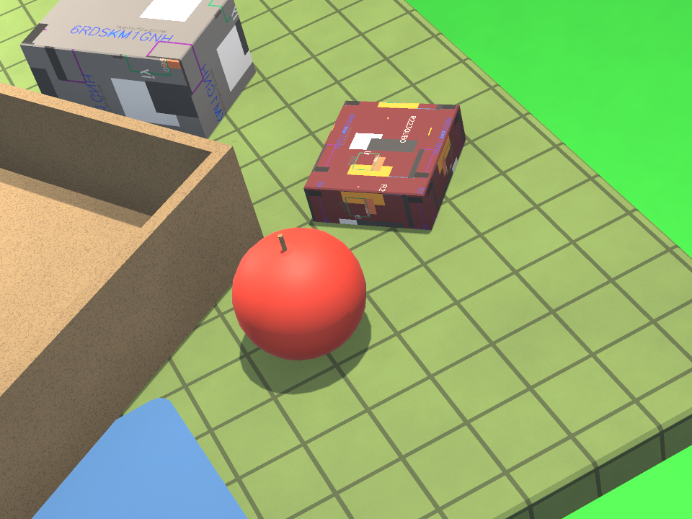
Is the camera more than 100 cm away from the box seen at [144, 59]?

No

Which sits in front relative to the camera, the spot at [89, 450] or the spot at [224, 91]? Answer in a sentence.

Checking the spot at [89, 450] against the spot at [224, 91], the one with less depth is the spot at [89, 450].

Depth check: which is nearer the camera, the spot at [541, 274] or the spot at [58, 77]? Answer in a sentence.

When the spot at [541, 274] and the spot at [58, 77] are compared by distance to the camera, the closer is the spot at [541, 274].

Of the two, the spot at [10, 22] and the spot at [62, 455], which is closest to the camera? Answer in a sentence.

Of the spot at [10, 22] and the spot at [62, 455], the camera is closer to the spot at [62, 455].

